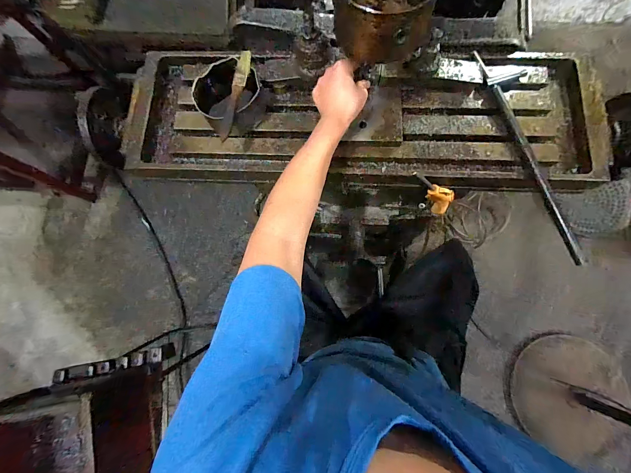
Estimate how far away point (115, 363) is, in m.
0.61
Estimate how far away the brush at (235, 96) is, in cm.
45.3
